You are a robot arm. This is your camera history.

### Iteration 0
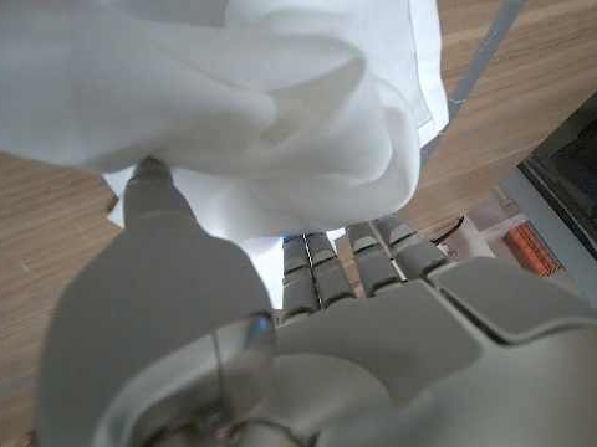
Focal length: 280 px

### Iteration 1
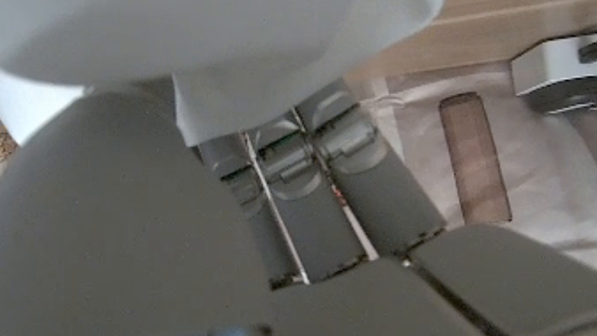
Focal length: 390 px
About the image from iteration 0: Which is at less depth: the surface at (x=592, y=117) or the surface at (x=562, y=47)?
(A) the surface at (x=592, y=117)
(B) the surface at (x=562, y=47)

B

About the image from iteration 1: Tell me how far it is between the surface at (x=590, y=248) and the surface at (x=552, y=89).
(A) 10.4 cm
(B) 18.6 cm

B

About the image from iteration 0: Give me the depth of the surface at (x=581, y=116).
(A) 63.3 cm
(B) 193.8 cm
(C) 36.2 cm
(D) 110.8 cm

D

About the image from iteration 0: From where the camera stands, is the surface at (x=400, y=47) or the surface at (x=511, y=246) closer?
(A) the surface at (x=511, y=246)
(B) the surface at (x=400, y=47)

B

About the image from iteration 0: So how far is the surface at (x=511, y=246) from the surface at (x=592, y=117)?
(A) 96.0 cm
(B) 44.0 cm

A

